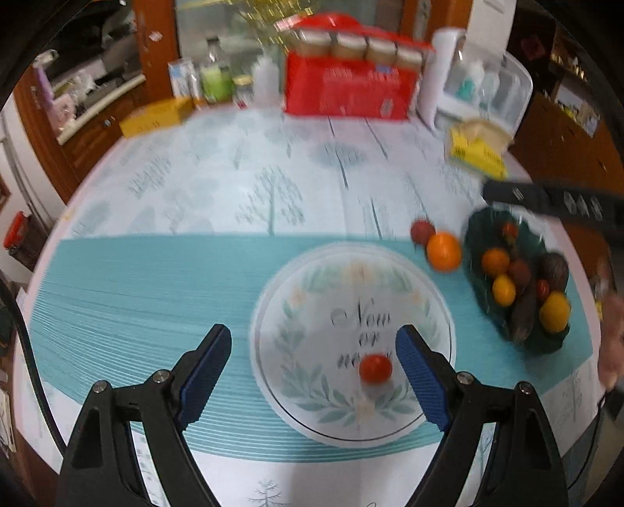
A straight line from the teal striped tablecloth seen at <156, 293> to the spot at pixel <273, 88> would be 0.492 m long.
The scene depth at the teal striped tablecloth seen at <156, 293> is 0.218 m.
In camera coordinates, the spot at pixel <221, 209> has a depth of 0.284 m.
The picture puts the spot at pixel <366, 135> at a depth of 0.410 m.
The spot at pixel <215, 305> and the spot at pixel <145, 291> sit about 0.091 m from each other.
